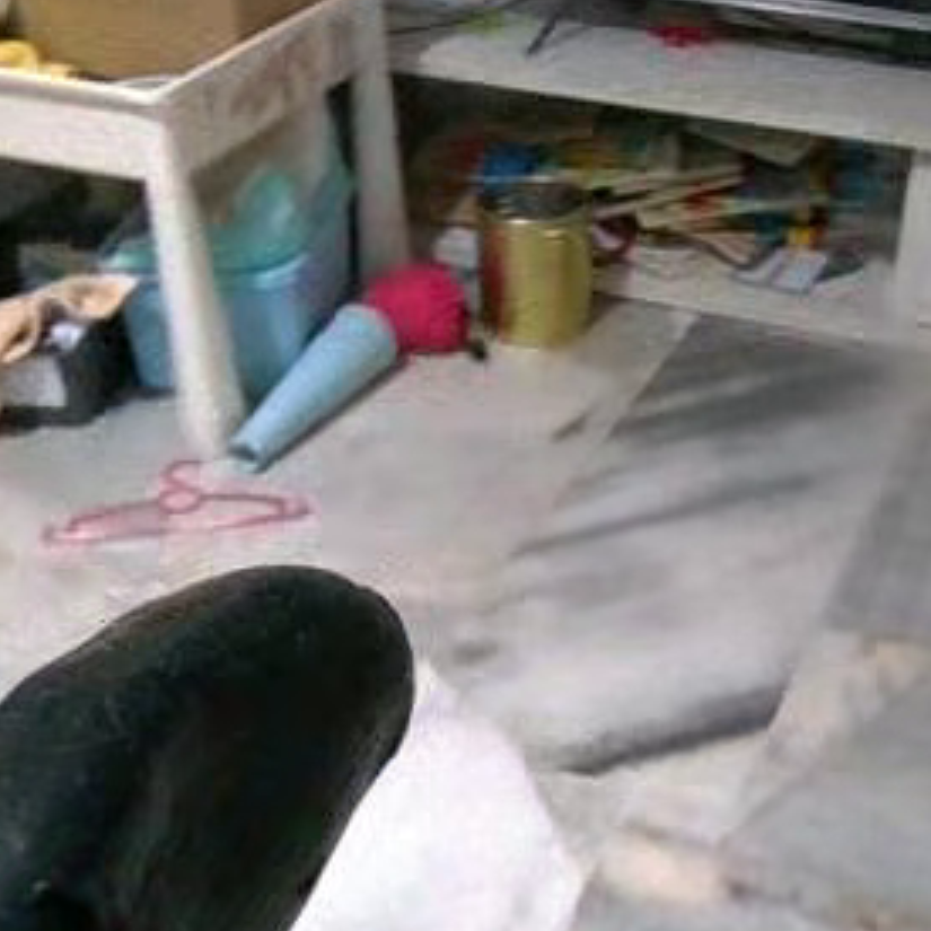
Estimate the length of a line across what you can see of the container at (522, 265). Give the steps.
Physical size ≈ 12.3 cm
Opposite edges: (482, 265), (590, 265)
Apparent size = 590 - 482 = 108 px
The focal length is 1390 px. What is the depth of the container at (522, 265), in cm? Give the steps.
Distance = focal length · physical size / apparent size = 1390 · 12.3 / 108 = 158.3 cm
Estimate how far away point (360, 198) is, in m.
1.602
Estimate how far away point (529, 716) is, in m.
1.130
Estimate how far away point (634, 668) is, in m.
1.176
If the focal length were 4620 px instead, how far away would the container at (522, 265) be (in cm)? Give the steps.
Distance = focal length · physical size / apparent size = 4620 · 12.3 / 108 = 526.2 cm
